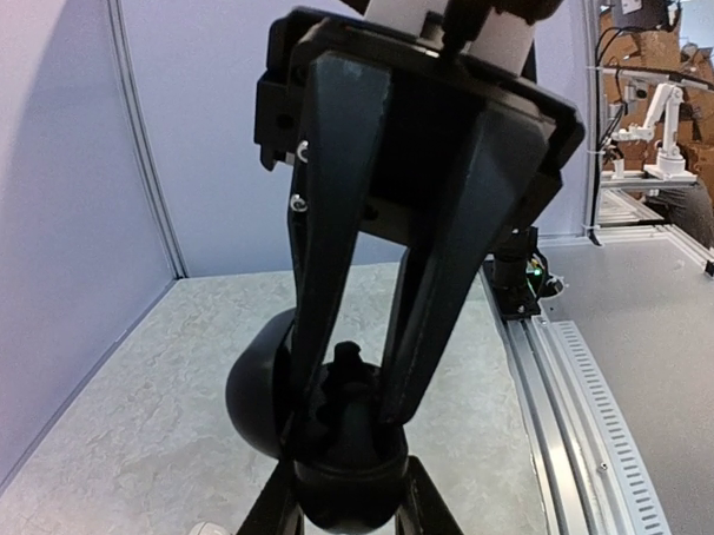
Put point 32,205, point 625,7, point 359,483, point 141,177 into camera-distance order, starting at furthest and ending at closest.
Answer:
point 141,177 > point 625,7 > point 32,205 > point 359,483

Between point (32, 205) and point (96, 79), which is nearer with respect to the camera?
point (32, 205)

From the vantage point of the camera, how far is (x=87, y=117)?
0.67 m

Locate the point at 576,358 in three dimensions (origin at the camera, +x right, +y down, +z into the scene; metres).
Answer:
(0.313, 0.129, 0.503)

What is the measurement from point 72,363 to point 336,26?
0.76m

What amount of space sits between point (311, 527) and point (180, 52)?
91.7 cm

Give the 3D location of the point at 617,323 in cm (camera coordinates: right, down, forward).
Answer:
(42.0, 9.0, 54.9)

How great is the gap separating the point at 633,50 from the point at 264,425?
4.57 metres

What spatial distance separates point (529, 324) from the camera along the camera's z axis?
1.944 ft

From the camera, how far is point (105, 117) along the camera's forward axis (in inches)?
28.47

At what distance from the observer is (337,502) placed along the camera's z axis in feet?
0.22

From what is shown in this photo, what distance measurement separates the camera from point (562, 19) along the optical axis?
2.108 ft

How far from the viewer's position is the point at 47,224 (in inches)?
22.42

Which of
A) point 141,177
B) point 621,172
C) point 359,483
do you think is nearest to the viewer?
point 359,483

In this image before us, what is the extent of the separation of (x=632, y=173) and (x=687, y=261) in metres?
0.62

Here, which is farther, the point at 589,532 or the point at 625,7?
the point at 625,7

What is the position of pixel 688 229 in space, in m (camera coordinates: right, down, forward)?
(0.871, -0.100, 0.803)

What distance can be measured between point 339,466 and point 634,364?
0.57 meters

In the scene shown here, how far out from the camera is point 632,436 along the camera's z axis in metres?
0.36

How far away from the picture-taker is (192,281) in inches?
36.19

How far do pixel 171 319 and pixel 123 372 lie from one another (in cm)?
16.9

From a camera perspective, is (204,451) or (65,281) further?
(65,281)

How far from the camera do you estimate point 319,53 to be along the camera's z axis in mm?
97
